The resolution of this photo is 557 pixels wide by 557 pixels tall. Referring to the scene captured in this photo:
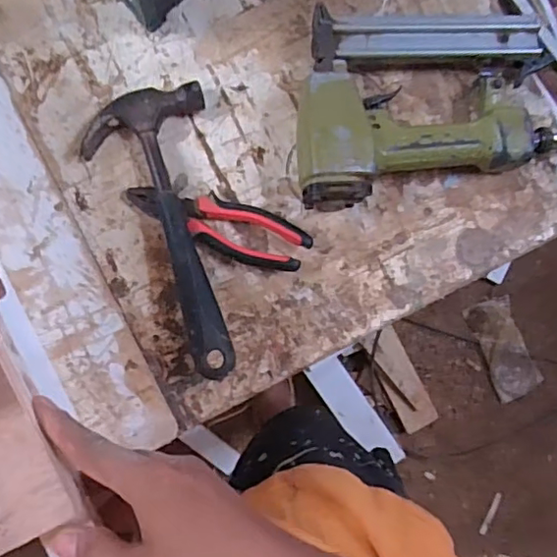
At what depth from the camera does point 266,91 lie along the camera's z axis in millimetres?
521

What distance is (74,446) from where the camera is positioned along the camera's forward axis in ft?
1.016

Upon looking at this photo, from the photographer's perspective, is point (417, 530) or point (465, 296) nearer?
point (417, 530)

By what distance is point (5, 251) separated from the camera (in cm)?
48.9

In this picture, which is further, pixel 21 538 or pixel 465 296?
pixel 465 296

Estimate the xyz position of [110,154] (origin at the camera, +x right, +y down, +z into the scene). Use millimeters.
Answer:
(-148, -109, 506)

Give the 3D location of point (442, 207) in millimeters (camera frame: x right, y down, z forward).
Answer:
(150, -65, 530)

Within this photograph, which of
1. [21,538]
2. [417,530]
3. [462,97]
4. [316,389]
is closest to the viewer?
[21,538]

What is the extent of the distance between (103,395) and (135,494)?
8.78 inches

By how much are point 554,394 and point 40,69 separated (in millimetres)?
1271

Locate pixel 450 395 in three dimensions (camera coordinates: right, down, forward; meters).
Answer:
(0.392, 0.267, 1.325)

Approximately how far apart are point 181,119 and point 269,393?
2.621 feet

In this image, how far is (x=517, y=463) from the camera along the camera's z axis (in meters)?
1.354

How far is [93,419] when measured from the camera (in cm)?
49.5

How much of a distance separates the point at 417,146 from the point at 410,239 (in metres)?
0.086

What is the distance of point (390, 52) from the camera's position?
504 mm

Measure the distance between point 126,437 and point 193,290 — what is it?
145mm

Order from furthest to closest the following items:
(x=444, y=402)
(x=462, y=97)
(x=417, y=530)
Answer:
1. (x=444, y=402)
2. (x=462, y=97)
3. (x=417, y=530)

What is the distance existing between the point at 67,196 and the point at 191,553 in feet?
1.104

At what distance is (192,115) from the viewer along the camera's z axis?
0.512m

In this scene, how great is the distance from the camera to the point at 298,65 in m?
0.522

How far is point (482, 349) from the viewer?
132.5 cm

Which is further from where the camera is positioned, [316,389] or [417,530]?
[316,389]
